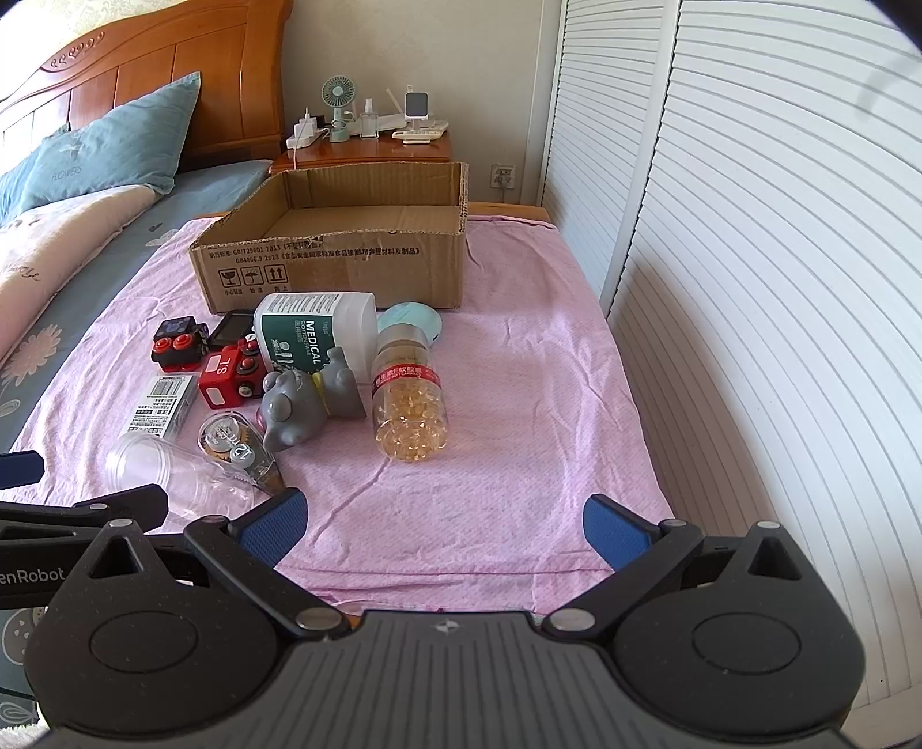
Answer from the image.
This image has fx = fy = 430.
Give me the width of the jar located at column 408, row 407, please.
Approx. 1.7 inches
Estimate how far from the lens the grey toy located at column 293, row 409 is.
Approx. 10.1 inches
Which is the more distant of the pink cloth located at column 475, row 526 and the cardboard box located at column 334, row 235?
The cardboard box
